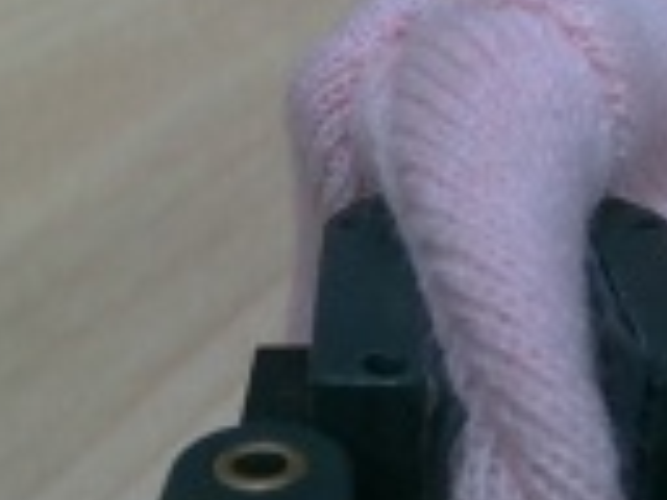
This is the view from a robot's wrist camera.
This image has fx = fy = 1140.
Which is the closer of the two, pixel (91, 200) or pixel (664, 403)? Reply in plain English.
In this photo, of pixel (91, 200) and pixel (664, 403), the one closer to the camera is pixel (664, 403).
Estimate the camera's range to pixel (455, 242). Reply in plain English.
The camera sees pixel (455, 242) at a depth of 9.0 cm.
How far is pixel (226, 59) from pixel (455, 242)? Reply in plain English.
The direct distance between pixel (226, 59) and pixel (455, 242) works out to 15.3 cm.
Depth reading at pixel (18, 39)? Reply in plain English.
The distance from the camera to pixel (18, 39) is 24.1 cm.
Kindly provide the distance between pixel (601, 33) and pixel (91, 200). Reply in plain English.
The distance of pixel (601, 33) from pixel (91, 200) is about 13.8 cm.
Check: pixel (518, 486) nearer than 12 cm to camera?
Yes.
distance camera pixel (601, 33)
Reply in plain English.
Seen from the camera, pixel (601, 33) lies at a depth of 10.4 cm.
